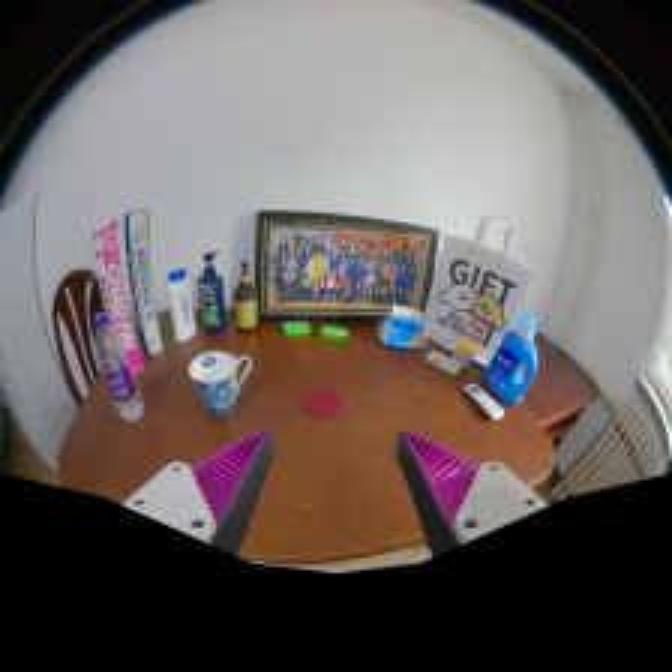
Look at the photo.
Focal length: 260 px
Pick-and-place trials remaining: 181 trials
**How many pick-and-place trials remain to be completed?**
181 trials

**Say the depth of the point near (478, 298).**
68.7 cm

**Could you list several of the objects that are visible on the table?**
Mug, bottles, framed photograph, gift bag, red coaster, tall tubes

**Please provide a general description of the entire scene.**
A wooden table stands before a plain white wall and holds an assortment of household items, with a chair partly visible at the left. Various containers, a patterned mug and a framed group photograph are arranged on the table. Two gripper fingers with magenta ribbed inner surfaces extend into view from the bottom.

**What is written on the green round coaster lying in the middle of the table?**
The round coaster is red, not green, and no writing is visible on it.

